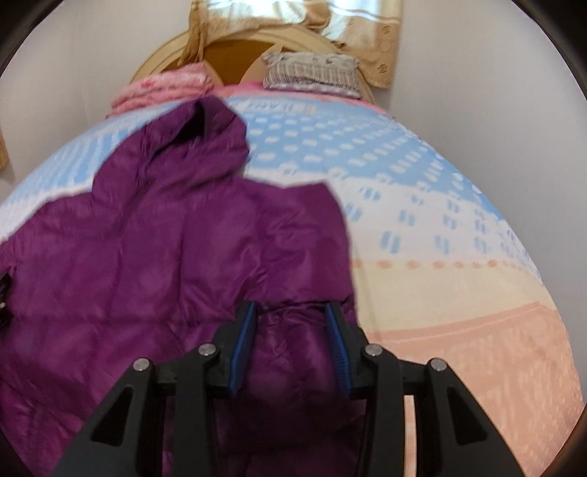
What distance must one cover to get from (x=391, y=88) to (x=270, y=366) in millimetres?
1771

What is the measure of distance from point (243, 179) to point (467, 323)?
264 millimetres

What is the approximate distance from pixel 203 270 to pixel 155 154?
270mm

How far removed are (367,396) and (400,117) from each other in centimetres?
181.8

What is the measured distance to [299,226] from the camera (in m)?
0.146

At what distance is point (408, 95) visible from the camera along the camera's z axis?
3.822 feet

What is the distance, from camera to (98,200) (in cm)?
19.9

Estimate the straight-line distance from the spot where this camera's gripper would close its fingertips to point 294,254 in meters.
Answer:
0.035

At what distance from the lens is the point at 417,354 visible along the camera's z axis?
13.0 centimetres

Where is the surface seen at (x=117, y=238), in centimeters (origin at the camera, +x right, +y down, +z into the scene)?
(-15.7, -1.1, 16.6)

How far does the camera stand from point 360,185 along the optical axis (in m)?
0.287

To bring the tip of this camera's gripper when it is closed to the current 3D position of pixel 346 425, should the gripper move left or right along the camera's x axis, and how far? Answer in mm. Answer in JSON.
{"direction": "right", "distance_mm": 28}

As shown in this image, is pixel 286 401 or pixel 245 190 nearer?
pixel 286 401

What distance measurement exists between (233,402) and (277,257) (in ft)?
0.285

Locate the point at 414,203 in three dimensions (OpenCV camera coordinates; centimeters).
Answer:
(17.2, -6.3, 26.5)

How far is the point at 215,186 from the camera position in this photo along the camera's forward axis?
8.87 inches

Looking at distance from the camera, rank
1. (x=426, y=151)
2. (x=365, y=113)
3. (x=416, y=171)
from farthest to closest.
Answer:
(x=365, y=113) > (x=426, y=151) > (x=416, y=171)

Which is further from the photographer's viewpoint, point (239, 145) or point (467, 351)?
point (239, 145)

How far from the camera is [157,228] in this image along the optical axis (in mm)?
174

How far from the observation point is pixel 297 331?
4.33 inches

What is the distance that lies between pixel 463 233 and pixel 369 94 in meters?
1.484

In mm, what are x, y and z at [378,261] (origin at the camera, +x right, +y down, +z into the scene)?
(83, 10, 193)

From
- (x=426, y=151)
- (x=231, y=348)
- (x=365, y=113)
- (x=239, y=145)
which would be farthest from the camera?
(x=365, y=113)

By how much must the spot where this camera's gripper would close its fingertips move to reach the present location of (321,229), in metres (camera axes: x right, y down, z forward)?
(0.022, -0.050, 0.018)

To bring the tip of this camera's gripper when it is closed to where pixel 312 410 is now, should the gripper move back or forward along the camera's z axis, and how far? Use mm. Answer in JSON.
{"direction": "back", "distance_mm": 40}

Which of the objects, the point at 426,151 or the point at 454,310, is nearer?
the point at 454,310

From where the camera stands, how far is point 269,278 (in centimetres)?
13.1
